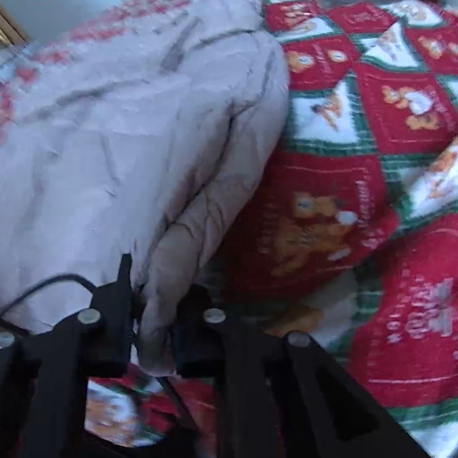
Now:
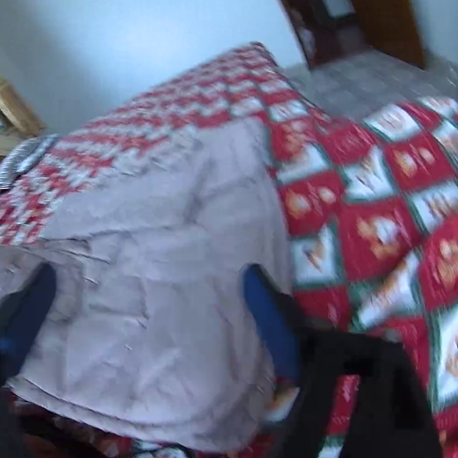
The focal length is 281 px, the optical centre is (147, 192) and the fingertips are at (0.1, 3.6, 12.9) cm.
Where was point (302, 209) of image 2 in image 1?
[307, 66]
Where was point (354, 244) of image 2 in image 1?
[379, 106]
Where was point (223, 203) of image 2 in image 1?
[210, 50]
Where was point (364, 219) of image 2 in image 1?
[388, 85]
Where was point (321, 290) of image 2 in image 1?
[341, 157]
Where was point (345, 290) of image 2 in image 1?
[375, 160]
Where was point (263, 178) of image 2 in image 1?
[260, 29]
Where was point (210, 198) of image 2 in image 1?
[195, 48]
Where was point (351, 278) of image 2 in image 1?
[384, 148]
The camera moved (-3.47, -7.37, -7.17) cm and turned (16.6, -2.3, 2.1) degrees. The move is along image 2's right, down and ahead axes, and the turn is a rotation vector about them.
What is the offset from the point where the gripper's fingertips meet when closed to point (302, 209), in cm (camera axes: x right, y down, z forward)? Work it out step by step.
Same point in image 1: (307, 66)
Lens distortion: too large to triangulate
Depth ~ 28.7 cm
Right of the camera ~ 17.9 cm
Down from the camera ~ 1.9 cm
From the fingertips = (right, down, depth) - fingertips = (17.9, 1.9, 28.7) - (0.1, 3.6, 12.9) = (17.8, -1.7, 15.8) cm
Is that point where the fingertips would close? no
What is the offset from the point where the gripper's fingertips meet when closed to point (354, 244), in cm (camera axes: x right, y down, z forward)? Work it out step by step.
Same point in image 1: (379, 106)
Lens distortion: too large to triangulate
Depth ~ 21.2 cm
Right of the camera ~ 20.0 cm
Down from the camera ~ 5.0 cm
From the fingertips = (right, down, depth) - fingertips = (20.0, 5.0, 21.2) - (0.1, 3.6, 12.9) = (19.9, 1.4, 8.3) cm
Is that point where the fingertips would close? no
